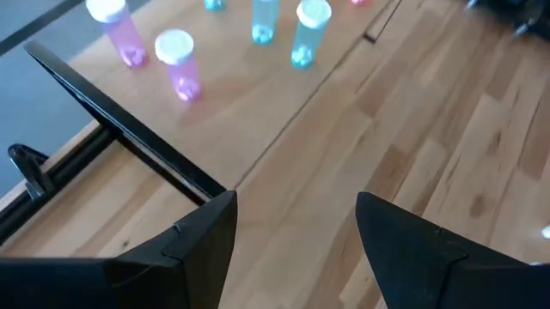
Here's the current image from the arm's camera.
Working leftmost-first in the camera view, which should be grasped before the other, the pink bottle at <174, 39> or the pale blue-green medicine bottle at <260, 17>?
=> the pink bottle
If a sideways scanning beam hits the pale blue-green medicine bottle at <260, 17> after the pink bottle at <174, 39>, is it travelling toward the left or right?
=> right
